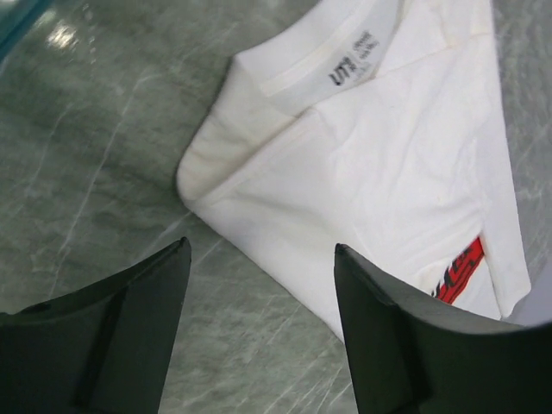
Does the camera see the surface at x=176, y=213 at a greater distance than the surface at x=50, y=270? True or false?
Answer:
true
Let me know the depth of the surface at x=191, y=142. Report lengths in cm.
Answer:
18 cm
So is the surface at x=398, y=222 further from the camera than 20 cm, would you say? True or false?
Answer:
true
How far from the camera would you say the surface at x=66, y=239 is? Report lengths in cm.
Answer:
16 cm
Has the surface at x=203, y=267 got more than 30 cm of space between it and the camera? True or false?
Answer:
false
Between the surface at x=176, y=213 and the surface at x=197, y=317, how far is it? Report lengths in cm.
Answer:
8 cm
